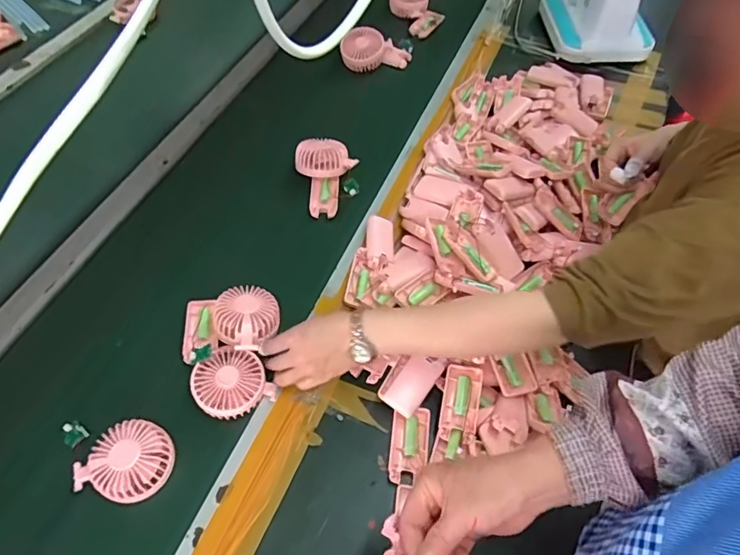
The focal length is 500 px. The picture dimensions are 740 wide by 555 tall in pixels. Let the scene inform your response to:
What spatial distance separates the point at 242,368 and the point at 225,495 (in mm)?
150

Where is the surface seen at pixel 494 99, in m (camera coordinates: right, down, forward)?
(0.249, -0.356, 1.010)

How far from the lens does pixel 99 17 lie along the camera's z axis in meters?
1.16

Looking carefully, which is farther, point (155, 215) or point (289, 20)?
point (289, 20)

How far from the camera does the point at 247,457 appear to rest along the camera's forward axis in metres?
0.61

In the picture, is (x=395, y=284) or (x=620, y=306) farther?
(x=395, y=284)

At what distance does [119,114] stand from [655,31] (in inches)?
50.67

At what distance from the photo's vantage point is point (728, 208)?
47.2 cm

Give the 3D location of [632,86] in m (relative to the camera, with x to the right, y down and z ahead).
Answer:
(0.557, -0.406, 1.070)

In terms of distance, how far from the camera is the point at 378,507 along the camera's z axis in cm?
59.9

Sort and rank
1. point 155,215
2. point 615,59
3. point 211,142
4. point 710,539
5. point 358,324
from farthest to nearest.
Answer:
1. point 615,59
2. point 211,142
3. point 155,215
4. point 358,324
5. point 710,539

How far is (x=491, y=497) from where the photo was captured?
1.221ft

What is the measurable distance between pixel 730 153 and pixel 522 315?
265 mm

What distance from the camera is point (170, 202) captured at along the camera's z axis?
87.1 cm

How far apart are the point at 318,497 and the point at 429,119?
735 millimetres

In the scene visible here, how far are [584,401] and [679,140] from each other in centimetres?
53.9

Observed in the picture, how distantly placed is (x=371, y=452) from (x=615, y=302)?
33.7 centimetres

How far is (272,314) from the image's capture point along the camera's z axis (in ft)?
2.24

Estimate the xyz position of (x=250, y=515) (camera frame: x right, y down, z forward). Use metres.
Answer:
(-0.138, 0.276, 0.586)

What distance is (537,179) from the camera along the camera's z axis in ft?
2.67

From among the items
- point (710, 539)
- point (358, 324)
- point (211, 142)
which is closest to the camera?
point (710, 539)

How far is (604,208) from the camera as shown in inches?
31.01
